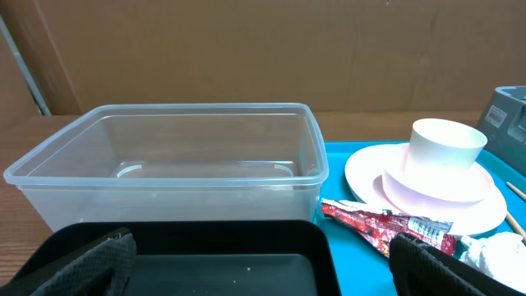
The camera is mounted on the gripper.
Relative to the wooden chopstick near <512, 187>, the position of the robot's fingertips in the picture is lower.
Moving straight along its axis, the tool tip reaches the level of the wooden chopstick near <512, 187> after 23 cm.
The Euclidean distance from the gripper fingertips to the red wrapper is 23 cm.
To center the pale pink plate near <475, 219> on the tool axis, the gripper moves 23 cm to the right and 12 cm down.
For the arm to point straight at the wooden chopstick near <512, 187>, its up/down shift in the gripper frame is 13 cm down.
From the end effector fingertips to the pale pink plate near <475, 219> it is 30 cm.
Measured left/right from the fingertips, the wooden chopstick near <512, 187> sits 34 cm to the right.
